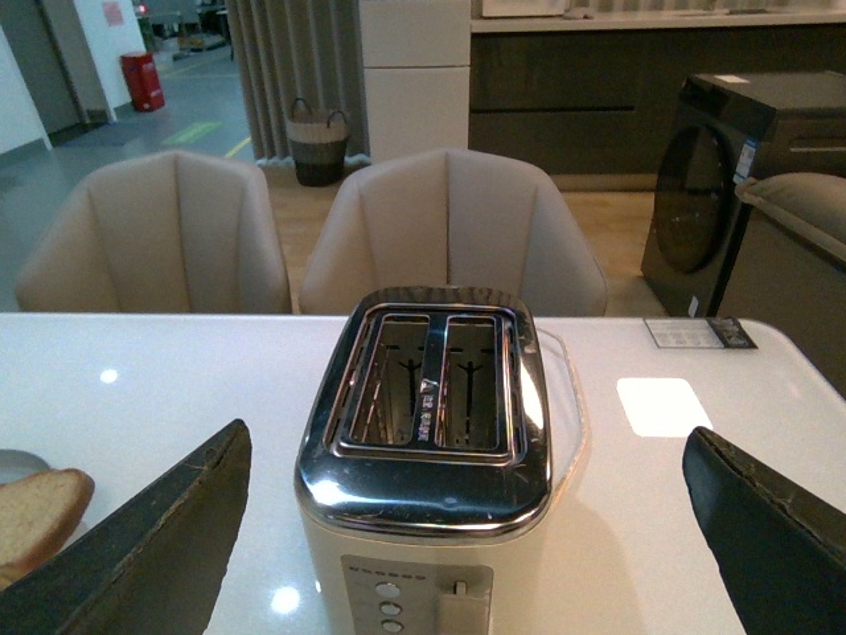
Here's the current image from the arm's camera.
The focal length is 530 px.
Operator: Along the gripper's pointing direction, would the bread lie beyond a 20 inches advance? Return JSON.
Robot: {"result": false}
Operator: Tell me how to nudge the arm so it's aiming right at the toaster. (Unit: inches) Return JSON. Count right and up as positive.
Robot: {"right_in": -0.3, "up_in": -5.9}
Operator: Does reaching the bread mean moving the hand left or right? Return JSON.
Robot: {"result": "left"}
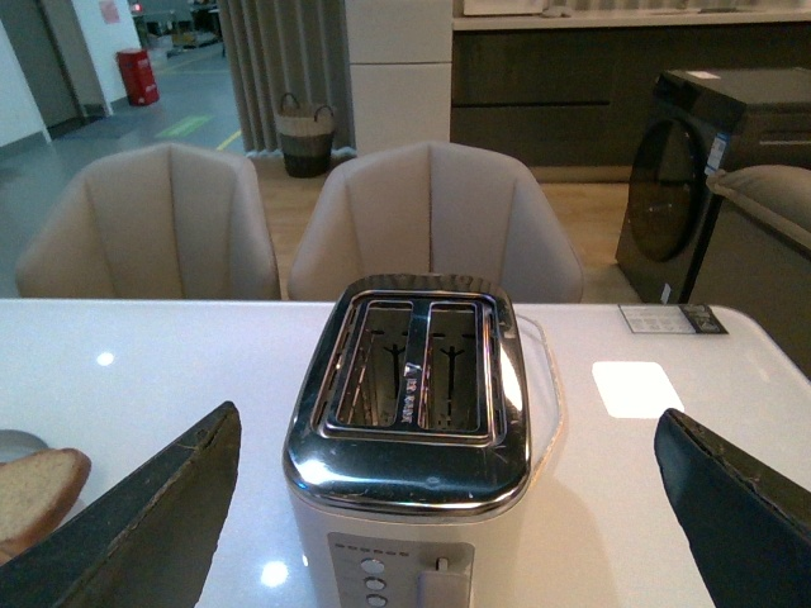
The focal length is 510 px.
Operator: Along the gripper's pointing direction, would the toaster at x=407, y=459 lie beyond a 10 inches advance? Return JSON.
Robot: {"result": false}
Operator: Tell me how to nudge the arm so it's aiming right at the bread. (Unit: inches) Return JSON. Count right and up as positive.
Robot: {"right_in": -11.8, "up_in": -9.9}
